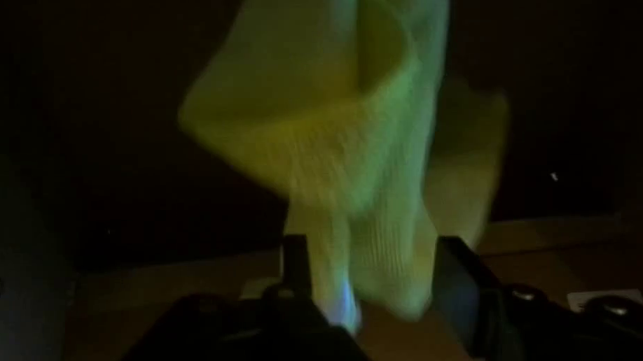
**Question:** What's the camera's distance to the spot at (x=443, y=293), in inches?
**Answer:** About 6.6 inches from the camera.

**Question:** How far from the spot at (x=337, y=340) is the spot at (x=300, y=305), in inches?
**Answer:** Estimated: 0.9 inches.

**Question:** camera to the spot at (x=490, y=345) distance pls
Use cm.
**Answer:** 13.6 centimetres, roughly.

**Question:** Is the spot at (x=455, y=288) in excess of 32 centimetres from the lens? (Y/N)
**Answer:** N.

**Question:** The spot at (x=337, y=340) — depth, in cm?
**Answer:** Depth: 9.9 centimetres.

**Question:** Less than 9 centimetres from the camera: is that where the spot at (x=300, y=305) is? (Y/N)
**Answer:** N.

